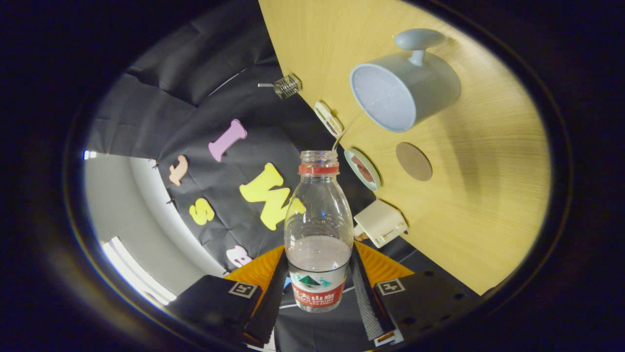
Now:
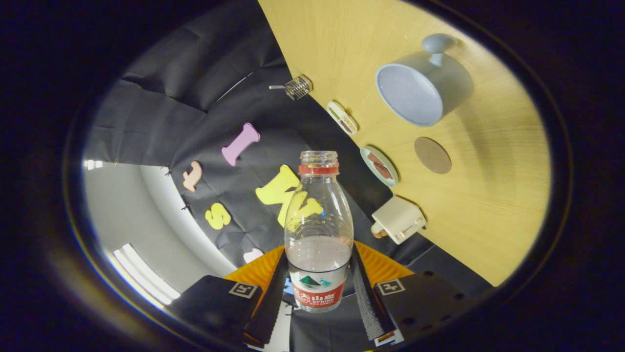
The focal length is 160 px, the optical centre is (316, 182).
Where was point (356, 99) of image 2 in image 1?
[341, 101]
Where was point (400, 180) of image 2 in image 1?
[382, 184]
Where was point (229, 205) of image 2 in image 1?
[213, 201]
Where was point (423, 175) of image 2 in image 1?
[404, 180]
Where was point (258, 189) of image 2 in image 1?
[242, 186]
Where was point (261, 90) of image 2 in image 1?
[252, 87]
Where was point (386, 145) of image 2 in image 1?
[369, 148]
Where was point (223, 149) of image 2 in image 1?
[210, 145]
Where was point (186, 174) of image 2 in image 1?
[173, 167]
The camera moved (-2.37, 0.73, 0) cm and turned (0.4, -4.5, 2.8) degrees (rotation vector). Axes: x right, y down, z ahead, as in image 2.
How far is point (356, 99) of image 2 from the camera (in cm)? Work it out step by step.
In image 1: (341, 101)
Lens distortion: too large to triangulate
Estimated depth ≈ 40.6 cm
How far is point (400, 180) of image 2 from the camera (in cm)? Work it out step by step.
In image 1: (382, 184)
Lens distortion: too large to triangulate
Estimated depth ≈ 54.5 cm
